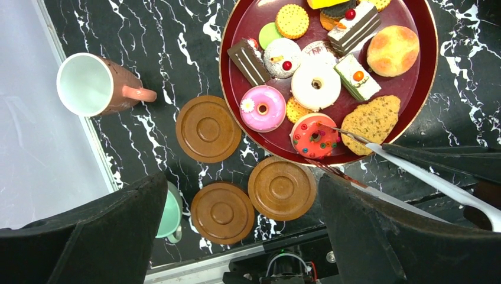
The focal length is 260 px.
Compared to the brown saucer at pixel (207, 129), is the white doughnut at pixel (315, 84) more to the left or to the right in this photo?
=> Right
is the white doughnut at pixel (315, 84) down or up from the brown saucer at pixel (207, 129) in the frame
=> Up
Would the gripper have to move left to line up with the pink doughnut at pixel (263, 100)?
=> Nope
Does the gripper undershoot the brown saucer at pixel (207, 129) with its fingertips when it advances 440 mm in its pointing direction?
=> Nope
